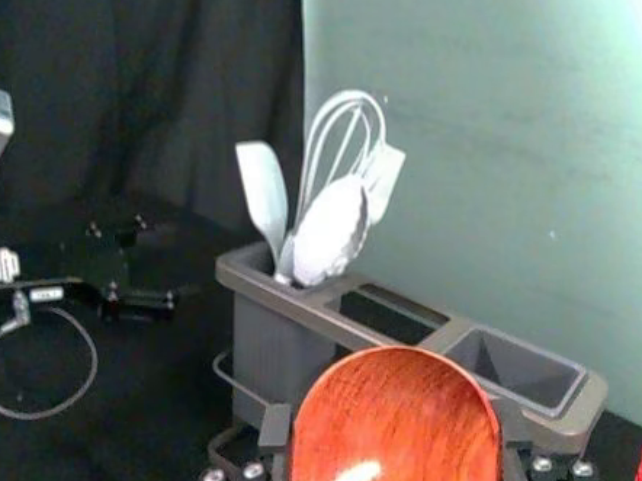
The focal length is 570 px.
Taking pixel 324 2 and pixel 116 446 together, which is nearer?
pixel 116 446

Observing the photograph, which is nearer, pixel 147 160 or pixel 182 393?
pixel 182 393

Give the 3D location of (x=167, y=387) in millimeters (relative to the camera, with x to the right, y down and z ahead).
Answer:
(-130, 125, 501)

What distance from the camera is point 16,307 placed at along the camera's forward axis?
411 millimetres

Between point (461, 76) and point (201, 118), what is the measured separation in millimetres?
444

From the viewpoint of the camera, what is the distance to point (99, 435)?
1.474ft

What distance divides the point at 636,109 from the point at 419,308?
1.735ft

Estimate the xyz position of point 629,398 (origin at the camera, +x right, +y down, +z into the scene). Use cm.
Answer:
(44.0, 22.6, 79.7)

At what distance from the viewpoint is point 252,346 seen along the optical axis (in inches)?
15.02

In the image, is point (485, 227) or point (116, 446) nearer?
point (116, 446)

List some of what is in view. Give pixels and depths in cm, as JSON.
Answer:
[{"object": "black curtain", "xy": [137, 38], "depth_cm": 86.0}]

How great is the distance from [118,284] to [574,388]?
0.326 m

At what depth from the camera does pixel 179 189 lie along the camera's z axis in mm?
1022

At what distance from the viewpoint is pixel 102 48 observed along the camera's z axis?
83.1 centimetres

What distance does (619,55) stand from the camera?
2.257ft

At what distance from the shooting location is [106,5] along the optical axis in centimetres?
81.0

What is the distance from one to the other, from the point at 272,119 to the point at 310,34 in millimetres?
177

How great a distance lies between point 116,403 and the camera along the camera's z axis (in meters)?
0.480
